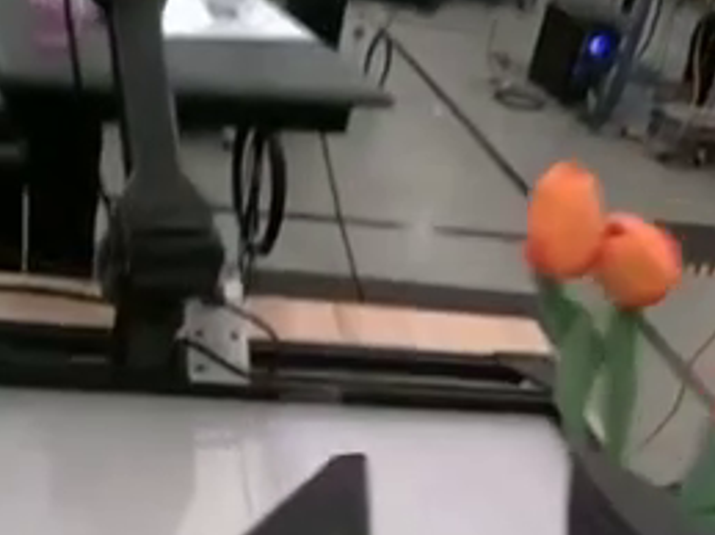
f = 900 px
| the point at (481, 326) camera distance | 0.922 m |
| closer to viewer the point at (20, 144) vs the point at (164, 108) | the point at (164, 108) |
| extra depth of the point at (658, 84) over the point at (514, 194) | 1.132 m |
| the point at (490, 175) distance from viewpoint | 4.131 m |
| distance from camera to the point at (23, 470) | 0.627 m |
